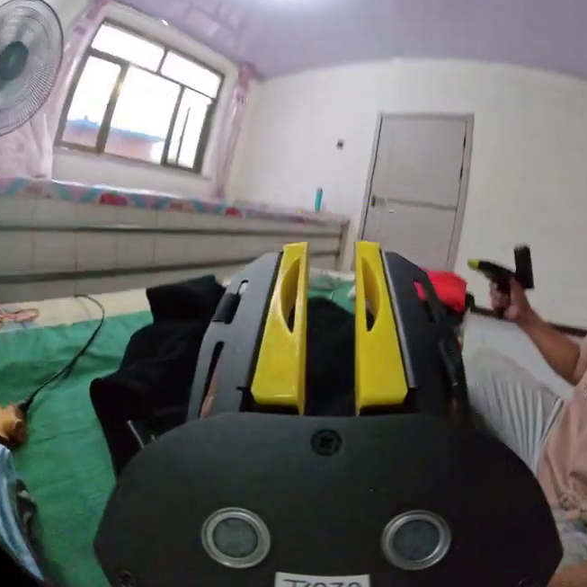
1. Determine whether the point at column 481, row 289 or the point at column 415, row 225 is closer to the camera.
It looks like the point at column 481, row 289 is nearer.
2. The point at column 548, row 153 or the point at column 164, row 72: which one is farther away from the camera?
The point at column 164, row 72 is further away.
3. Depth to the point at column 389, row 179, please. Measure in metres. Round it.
Maybe 2.8 m.
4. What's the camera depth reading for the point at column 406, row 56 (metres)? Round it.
The camera is 2.2 m from the point at column 406, row 56.
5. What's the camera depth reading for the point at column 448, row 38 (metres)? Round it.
About 1.6 m.
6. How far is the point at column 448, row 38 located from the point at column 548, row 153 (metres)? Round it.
They're about 1.9 m apart.
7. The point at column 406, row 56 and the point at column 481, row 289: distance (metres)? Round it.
They're about 3.3 m apart.
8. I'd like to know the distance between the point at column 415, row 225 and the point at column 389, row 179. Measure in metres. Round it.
They're about 0.7 m apart.
